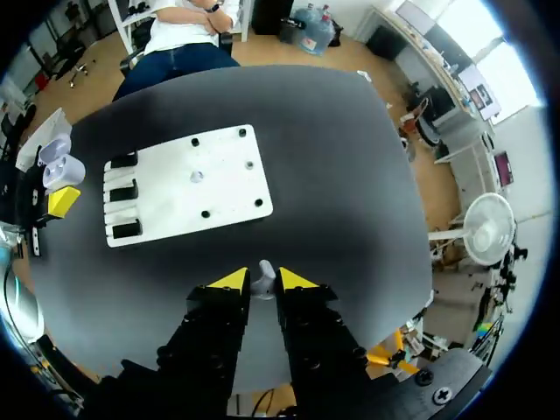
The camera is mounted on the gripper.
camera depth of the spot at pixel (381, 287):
290mm
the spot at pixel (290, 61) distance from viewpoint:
1311mm
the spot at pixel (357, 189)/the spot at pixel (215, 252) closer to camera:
the spot at pixel (215, 252)
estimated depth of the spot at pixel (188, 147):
278mm
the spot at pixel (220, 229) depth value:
268mm
